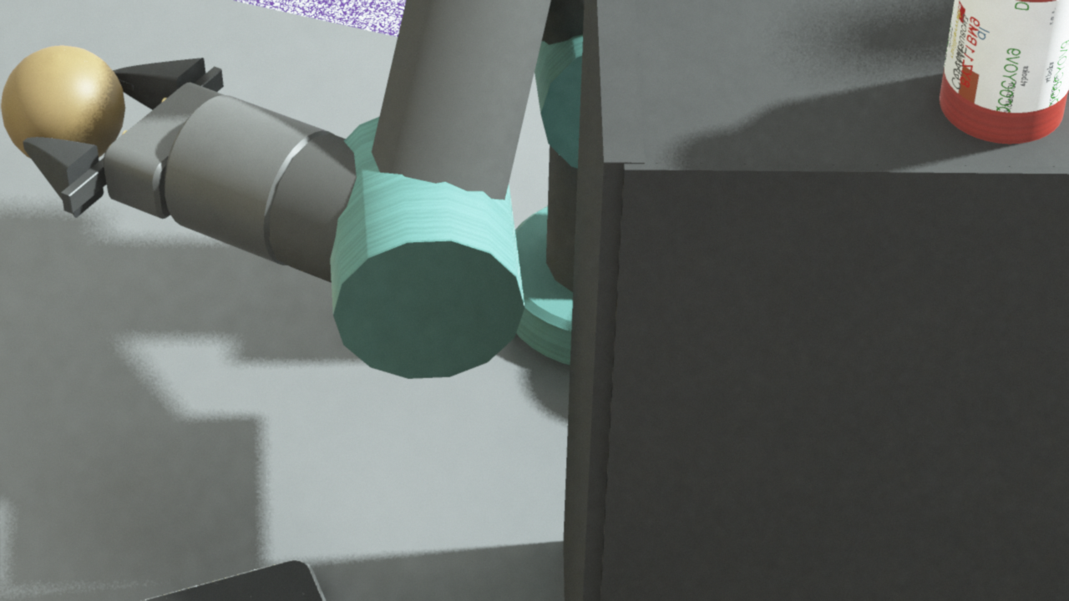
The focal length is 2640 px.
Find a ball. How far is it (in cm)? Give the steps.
Position in the image: (63, 98)
Edge pixels: (62, 46), (63, 138)
Size in pixels = sqrt((63 - 62)^2 + (138 - 46)^2) = 92 px
True size: about 5.2 cm
Depth = focal length * true size / size in pixels = 2640 * 5.2 / 92 = 149.2 cm
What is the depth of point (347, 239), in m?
1.30
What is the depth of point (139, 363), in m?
1.52
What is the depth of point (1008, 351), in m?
1.03
